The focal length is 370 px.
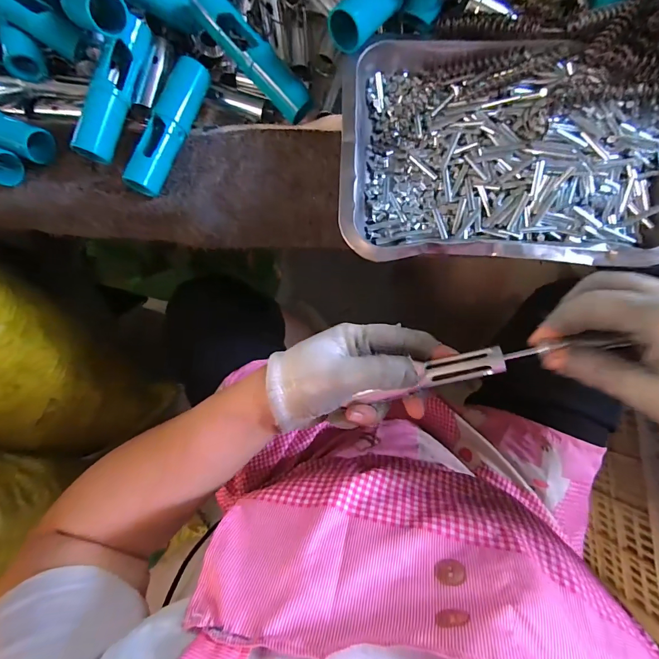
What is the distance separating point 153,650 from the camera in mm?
182

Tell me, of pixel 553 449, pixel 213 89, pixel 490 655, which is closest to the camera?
pixel 490 655

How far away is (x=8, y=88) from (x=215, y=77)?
0.610ft

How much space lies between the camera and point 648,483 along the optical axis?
1.924ft

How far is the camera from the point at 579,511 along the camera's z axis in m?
0.430

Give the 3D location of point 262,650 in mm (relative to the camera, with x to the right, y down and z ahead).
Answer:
(-32, 153, 177)

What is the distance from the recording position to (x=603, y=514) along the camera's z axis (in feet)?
2.286

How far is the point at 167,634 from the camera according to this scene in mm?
189

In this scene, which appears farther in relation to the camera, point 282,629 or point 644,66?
point 644,66

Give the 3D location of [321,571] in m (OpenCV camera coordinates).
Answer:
(-0.005, 0.135, 0.208)

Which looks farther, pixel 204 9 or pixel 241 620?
pixel 204 9

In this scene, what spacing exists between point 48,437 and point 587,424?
2.895ft

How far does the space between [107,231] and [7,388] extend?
36.5 centimetres

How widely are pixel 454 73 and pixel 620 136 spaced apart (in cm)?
13.3

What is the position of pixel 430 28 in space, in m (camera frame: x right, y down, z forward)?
(0.083, -0.248, 0.305)

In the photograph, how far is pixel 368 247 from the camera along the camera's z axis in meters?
0.279

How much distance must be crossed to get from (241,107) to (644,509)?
32.01 inches

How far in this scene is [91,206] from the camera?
35.3cm

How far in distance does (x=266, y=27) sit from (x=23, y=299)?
0.525m

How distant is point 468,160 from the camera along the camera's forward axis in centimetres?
29.4

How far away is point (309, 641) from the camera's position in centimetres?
18.0

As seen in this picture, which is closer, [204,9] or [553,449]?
[204,9]

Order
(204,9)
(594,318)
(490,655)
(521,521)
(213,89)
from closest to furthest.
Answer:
(490,655) → (594,318) → (521,521) → (204,9) → (213,89)
